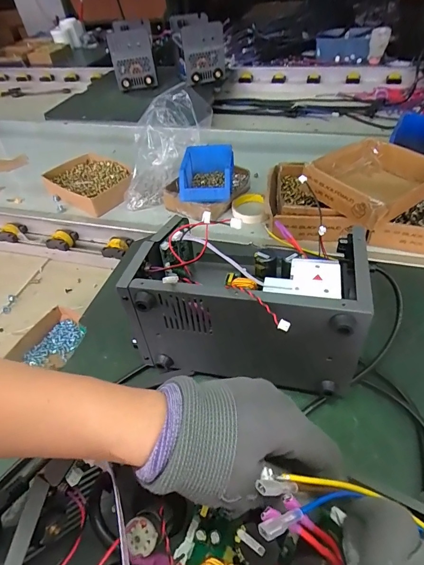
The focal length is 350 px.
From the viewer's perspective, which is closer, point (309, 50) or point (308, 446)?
point (308, 446)

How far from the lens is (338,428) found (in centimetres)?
44.0

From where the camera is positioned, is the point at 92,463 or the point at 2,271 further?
the point at 2,271

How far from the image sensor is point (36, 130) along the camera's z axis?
3.987 ft

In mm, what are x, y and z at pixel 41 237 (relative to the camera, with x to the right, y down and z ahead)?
(-414, -110, 859)

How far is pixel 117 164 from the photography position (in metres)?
0.906

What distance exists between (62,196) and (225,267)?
0.516 m

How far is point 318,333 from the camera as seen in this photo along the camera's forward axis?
15.17 inches

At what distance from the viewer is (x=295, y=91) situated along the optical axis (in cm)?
148.5

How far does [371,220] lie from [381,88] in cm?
106.7

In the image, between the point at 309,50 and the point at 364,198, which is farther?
the point at 309,50

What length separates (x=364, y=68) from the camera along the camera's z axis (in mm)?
1420

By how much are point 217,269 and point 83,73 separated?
1622mm

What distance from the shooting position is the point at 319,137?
3.139 ft

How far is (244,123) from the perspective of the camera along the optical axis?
1.332 metres

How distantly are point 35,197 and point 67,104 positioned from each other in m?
0.730

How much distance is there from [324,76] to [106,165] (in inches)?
41.74

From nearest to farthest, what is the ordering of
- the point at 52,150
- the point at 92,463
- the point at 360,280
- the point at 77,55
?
1. the point at 92,463
2. the point at 360,280
3. the point at 52,150
4. the point at 77,55

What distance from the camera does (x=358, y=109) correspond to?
1.282 m

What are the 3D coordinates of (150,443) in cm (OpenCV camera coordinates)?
(-3.4, 8.8, 19.4)

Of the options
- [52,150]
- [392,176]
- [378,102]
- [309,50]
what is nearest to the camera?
[392,176]

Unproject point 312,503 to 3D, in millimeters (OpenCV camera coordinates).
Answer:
(59, 130, 208)

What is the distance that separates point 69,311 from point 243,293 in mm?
447
